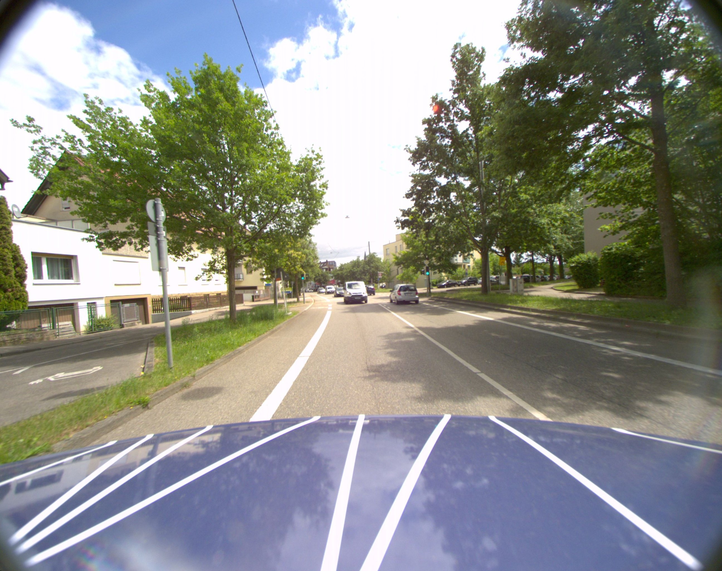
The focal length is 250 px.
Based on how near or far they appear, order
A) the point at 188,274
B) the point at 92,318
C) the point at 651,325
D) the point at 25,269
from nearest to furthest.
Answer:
1. the point at 651,325
2. the point at 25,269
3. the point at 92,318
4. the point at 188,274

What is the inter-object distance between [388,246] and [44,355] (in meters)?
64.0

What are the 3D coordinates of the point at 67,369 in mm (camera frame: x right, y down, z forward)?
(-7694, 2112, 6613)

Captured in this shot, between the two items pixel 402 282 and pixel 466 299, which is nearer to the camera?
pixel 466 299

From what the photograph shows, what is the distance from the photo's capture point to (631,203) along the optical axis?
39.9 ft

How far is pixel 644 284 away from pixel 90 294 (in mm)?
30803

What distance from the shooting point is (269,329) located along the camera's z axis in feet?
31.7

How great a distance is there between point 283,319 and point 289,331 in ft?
9.21

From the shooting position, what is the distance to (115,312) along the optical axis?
46.6 feet

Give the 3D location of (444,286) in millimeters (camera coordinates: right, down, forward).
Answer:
(15269, -286, 46949)

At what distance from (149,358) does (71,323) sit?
35.3ft

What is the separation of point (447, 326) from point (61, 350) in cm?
1505

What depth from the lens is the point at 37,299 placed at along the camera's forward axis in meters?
12.7

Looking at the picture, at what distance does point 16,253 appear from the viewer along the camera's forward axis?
11.1 meters

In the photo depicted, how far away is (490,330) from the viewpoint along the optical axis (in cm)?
868

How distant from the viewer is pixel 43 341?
11076 millimetres

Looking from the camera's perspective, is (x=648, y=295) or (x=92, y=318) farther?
(x=92, y=318)

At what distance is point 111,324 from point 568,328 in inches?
911

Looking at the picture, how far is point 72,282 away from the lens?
14352 mm

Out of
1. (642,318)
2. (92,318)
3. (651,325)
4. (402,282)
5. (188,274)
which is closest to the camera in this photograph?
(651,325)

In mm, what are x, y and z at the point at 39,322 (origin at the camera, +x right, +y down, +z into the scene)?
(-16586, 1775, 13007)

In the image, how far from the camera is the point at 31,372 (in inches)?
258

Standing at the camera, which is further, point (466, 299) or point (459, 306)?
point (466, 299)
